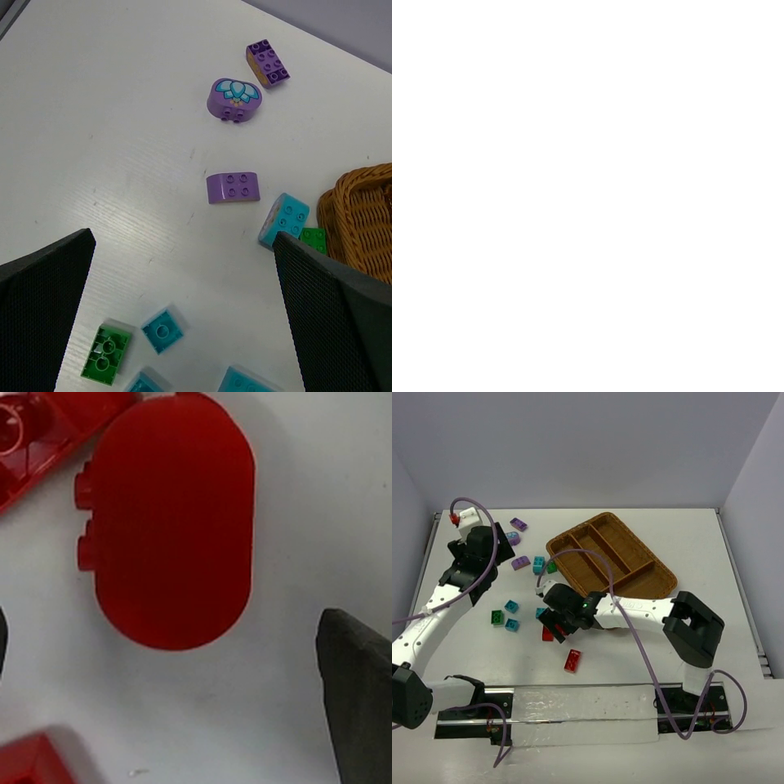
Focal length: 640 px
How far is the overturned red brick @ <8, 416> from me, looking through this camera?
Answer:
Around 15.5 centimeters.
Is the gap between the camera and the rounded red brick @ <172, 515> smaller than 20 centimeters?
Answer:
yes
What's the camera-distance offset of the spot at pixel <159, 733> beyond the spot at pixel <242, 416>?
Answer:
Roughly 3.7 centimeters farther from the camera.
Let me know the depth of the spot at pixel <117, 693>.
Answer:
20.2 centimeters from the camera.
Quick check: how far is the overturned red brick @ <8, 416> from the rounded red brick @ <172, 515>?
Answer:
Roughly 4.8 centimeters in a straight line.
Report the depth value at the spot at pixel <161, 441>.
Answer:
It's 14.7 centimeters away.
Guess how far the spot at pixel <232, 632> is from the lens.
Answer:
Maybe 19.5 centimeters.
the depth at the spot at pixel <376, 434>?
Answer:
I'd estimate 17.4 centimeters.
